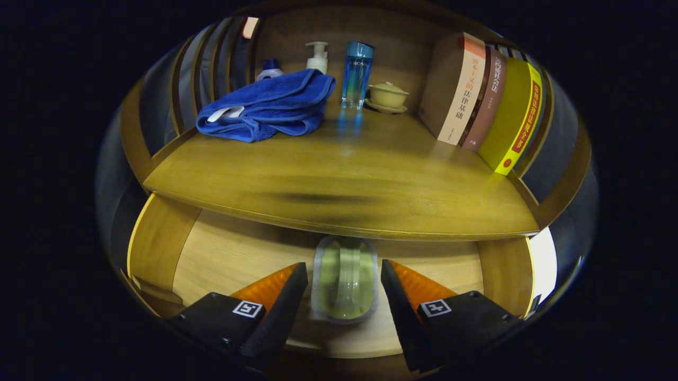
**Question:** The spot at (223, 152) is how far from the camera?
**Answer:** 16.7cm or so.

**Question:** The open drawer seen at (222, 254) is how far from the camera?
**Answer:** 18.7cm or so.

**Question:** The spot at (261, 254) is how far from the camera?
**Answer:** 19.9cm or so.

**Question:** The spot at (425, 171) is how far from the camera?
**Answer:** 17.1cm or so.

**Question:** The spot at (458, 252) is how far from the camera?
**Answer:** 22.7cm or so.

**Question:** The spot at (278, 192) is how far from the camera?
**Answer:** 13.0cm or so.

